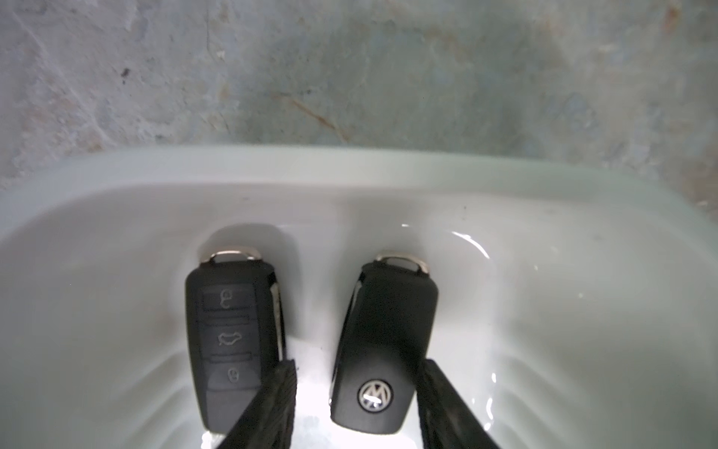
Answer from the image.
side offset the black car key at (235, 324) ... 45 millimetres to the left
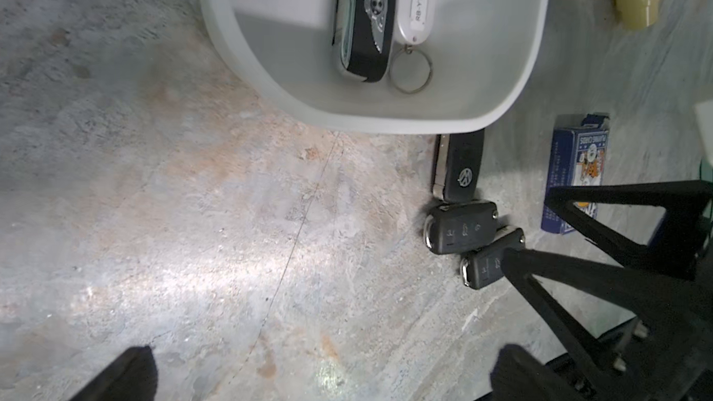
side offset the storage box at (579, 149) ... 223 millimetres to the right
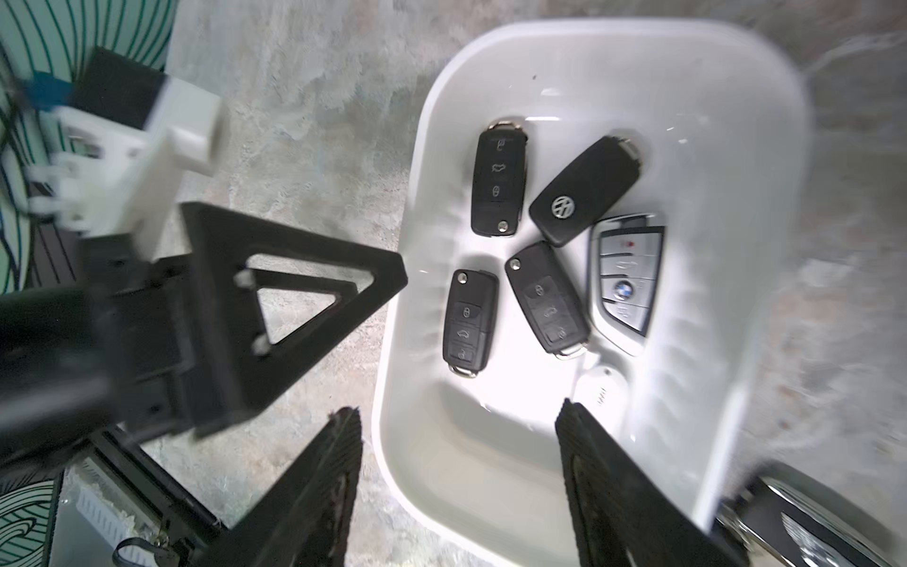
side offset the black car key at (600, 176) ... 81 millimetres to the right
